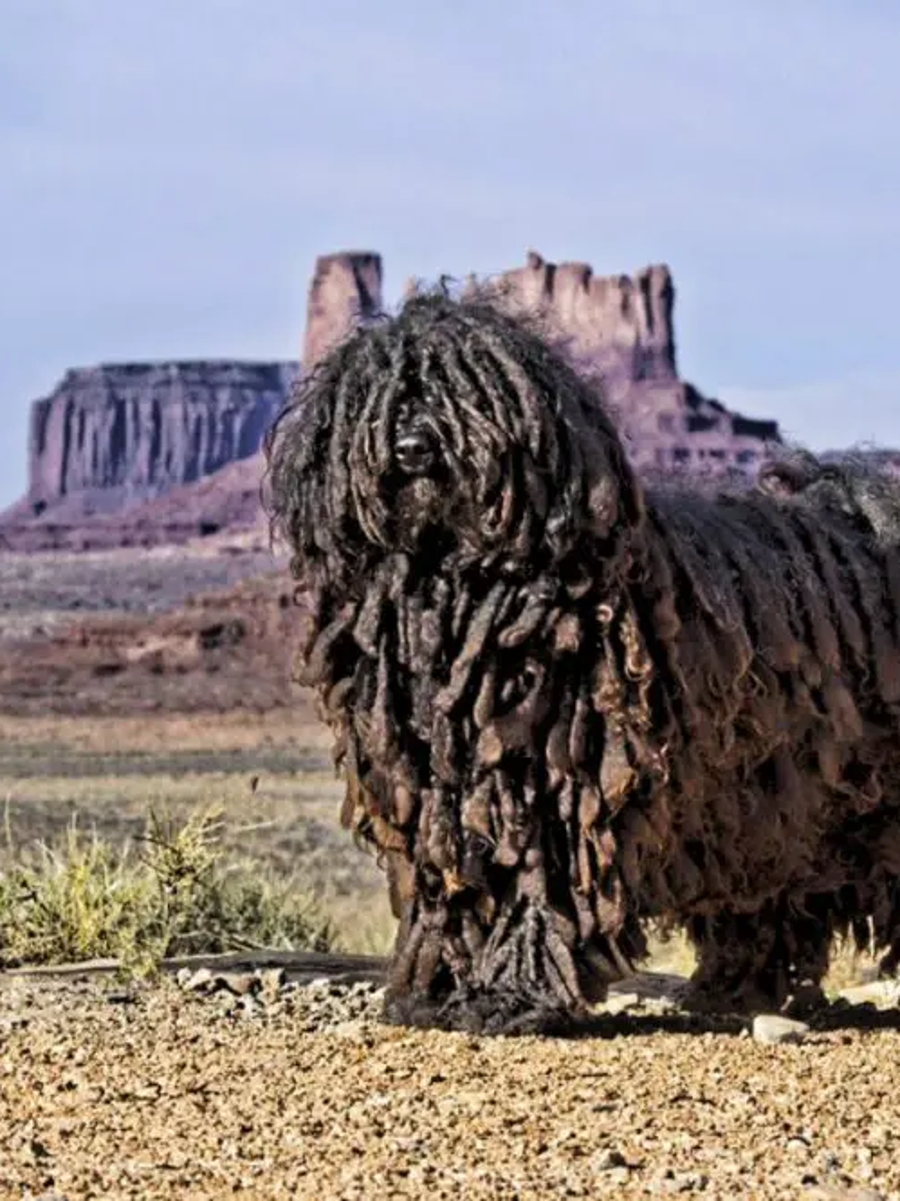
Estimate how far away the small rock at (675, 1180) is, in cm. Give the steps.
Opposite edges: (647, 1181), (704, 1181)
Actual size ≈ 15.5 cm
Size in the image = 704 - 647 = 57 px
Focal length ≈ 3070 px
Distance = focal length * actual size / size in the image = 3070 * 15.5 / 57 = 834.8 cm
